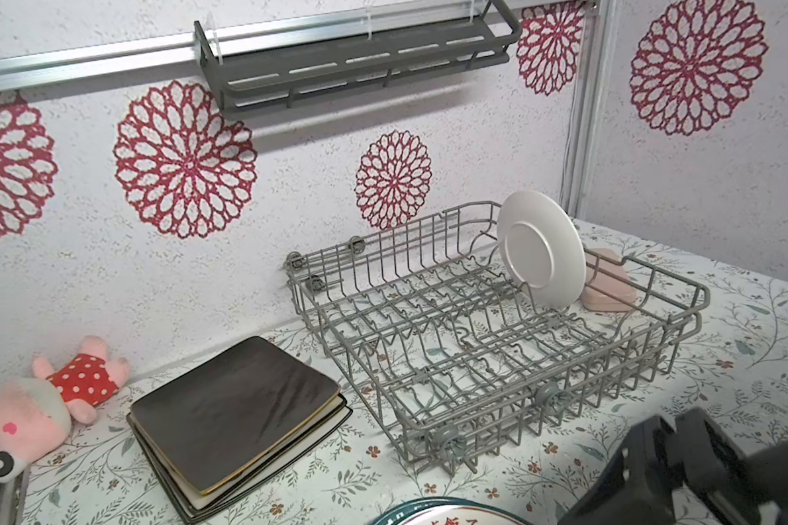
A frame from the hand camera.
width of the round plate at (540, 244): 11.2 cm
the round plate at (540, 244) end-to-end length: 17.4 cm
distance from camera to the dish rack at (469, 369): 62.1 cm
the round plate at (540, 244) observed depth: 63.6 cm
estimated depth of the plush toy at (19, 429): 55.9 cm
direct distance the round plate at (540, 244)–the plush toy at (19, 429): 73.3 cm
